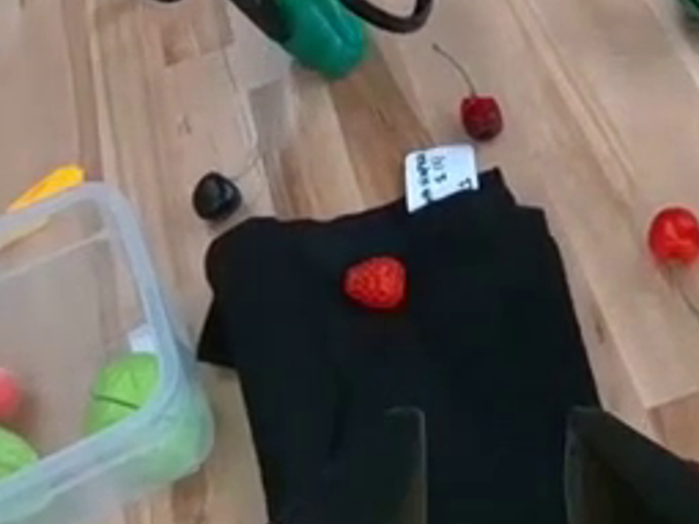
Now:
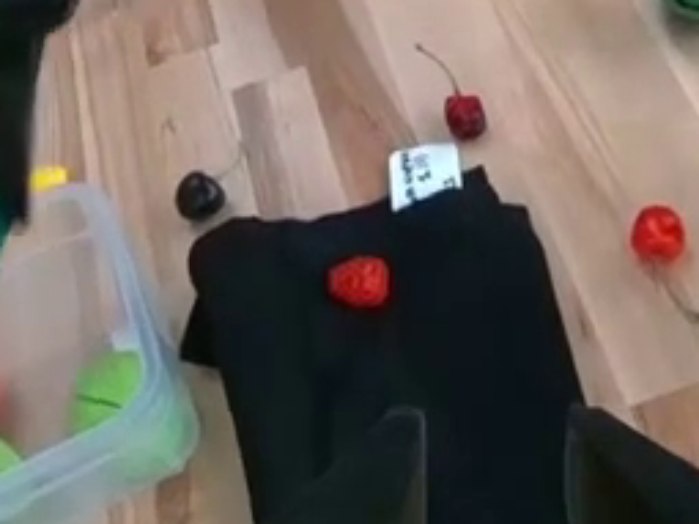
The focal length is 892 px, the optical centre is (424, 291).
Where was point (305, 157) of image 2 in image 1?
[321, 159]
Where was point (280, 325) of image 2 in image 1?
[297, 325]
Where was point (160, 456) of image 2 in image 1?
[177, 457]
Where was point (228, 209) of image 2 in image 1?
[245, 210]
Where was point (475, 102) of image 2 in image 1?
[491, 104]
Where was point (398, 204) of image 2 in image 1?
[414, 205]
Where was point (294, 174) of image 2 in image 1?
[310, 176]
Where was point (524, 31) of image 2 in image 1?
[541, 33]
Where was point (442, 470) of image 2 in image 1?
[457, 472]
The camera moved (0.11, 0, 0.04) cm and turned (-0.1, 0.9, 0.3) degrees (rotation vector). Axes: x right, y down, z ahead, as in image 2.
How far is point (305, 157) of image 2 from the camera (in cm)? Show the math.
In image 1: (321, 159)
Lens distortion: small
With the camera's turn undone = (321, 159) rotated by (0.1, -0.9, -0.3) degrees = (306, 158)
Disparity in x = 306 - 305 = 1 px, too small to triangulate
Estimated depth: about 46.6 cm
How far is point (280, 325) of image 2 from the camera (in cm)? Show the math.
In image 1: (297, 325)
Lens distortion: small
With the camera's turn undone = (297, 325) rotated by (0.1, -0.9, -0.3) degrees = (283, 324)
Disparity in x = 283 - 280 = 3 px, too small to triangulate
Estimated depth: about 39.4 cm
